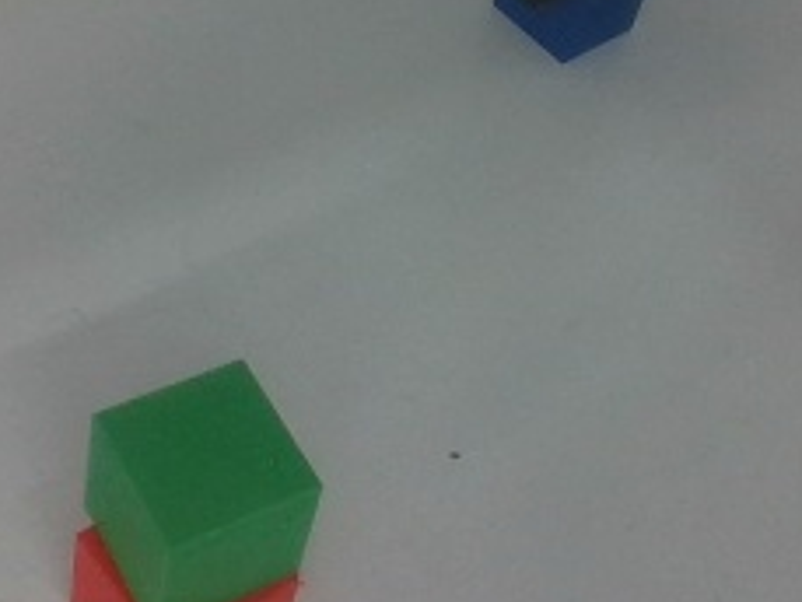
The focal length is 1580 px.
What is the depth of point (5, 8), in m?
0.705
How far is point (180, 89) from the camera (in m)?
0.688
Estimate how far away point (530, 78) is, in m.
0.724
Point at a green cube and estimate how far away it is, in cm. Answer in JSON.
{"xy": [204, 488], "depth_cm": 42.8}
